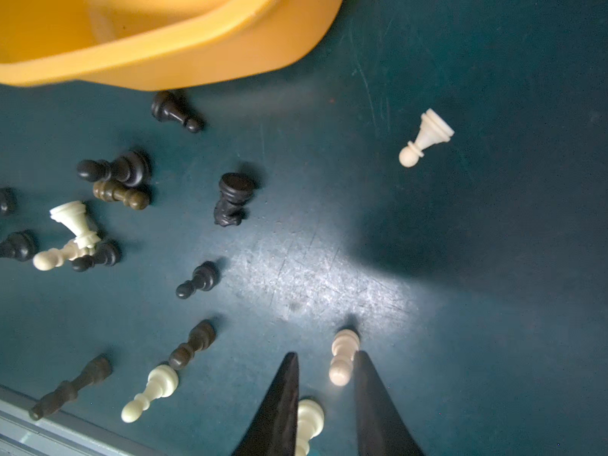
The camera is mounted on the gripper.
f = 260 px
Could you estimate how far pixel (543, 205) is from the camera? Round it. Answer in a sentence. The range from the camera to pixel (543, 205) is 11 cm.
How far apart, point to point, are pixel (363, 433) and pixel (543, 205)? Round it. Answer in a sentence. From pixel (363, 433) to pixel (543, 205) it is 12 cm.
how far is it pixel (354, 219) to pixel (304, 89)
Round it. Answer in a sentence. The distance of pixel (354, 219) from pixel (304, 89) is about 7 cm.
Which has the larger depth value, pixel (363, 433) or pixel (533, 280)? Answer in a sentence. Comparing pixel (533, 280) and pixel (363, 433), the more distant object is pixel (533, 280).
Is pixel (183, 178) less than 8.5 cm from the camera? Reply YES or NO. NO
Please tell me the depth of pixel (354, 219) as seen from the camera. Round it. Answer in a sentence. Pixel (354, 219) is at a depth of 14 cm.
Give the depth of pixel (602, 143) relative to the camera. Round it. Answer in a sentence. The distance from the camera to pixel (602, 143) is 10 cm.
